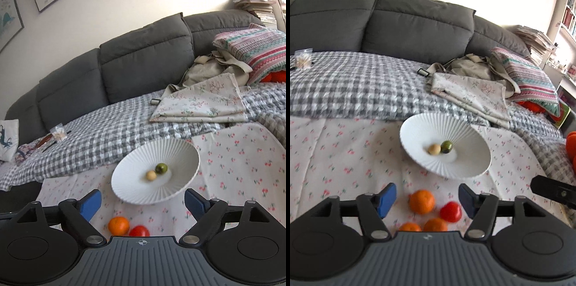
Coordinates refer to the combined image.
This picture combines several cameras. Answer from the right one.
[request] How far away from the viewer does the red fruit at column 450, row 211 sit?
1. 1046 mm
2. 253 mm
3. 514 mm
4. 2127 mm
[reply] 2. 253 mm
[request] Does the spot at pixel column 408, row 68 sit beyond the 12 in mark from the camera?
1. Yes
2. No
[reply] 1. Yes
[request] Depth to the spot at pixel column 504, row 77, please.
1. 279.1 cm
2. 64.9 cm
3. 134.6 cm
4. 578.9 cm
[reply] 2. 64.9 cm
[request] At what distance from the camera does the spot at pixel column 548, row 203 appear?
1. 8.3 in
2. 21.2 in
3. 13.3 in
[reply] 3. 13.3 in
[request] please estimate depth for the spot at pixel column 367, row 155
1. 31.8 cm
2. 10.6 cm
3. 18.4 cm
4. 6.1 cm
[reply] 1. 31.8 cm
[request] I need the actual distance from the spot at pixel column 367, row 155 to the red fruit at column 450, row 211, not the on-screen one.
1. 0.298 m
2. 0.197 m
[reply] 2. 0.197 m
